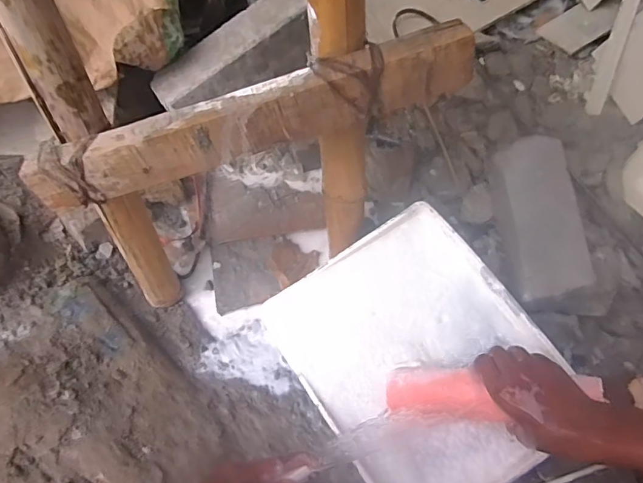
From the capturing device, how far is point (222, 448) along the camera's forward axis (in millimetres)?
610

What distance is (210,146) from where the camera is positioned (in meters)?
0.502

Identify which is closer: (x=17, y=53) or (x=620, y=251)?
(x=17, y=53)

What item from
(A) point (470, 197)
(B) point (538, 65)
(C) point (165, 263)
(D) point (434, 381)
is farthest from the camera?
(B) point (538, 65)

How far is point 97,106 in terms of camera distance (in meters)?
0.514

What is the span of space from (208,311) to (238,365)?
10.3cm

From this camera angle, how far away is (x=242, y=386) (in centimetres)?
67.7

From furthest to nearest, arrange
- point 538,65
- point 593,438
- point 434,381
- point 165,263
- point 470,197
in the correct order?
point 538,65 → point 470,197 → point 165,263 → point 434,381 → point 593,438

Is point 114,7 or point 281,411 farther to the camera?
point 114,7

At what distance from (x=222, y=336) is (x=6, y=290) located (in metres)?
0.339

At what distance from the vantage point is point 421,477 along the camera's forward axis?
55.0 cm

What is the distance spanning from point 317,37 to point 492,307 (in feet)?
1.310

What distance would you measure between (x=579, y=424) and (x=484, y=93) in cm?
57.0

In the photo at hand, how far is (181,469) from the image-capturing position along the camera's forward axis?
0.580 m

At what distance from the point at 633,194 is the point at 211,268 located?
2.214 ft

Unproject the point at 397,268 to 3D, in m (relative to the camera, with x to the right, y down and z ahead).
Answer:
(0.108, 0.041, 0.671)

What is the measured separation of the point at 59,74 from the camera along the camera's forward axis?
46.8 centimetres

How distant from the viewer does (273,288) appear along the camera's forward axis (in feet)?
2.428

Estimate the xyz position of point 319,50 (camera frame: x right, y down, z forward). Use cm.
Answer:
(-0.1, -18.9, 50.6)

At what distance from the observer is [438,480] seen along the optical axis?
546 millimetres

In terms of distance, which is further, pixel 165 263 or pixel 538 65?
pixel 538 65

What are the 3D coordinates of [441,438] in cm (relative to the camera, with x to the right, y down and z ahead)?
(15.2, 25.0, 57.2)

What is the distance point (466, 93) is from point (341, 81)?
16.01 inches
